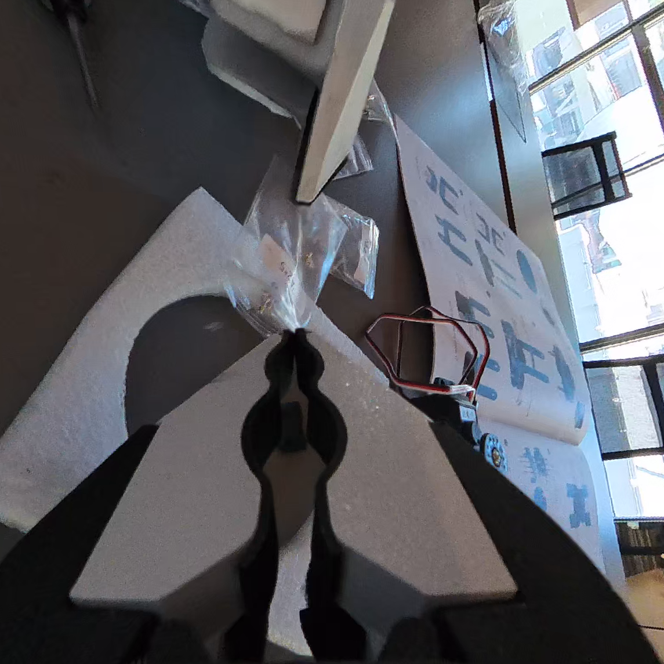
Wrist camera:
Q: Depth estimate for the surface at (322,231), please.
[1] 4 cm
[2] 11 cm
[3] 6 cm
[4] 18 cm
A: [4] 18 cm
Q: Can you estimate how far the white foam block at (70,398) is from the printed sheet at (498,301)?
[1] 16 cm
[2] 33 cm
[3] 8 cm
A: [2] 33 cm
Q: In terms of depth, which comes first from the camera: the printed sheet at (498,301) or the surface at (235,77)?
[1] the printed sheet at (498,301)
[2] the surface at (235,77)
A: [2] the surface at (235,77)
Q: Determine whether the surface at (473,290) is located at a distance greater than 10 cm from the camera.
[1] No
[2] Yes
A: [2] Yes
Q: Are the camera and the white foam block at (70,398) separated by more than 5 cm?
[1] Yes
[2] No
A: [1] Yes
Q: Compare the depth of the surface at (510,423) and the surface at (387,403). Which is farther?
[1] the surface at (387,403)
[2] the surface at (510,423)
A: [2] the surface at (510,423)
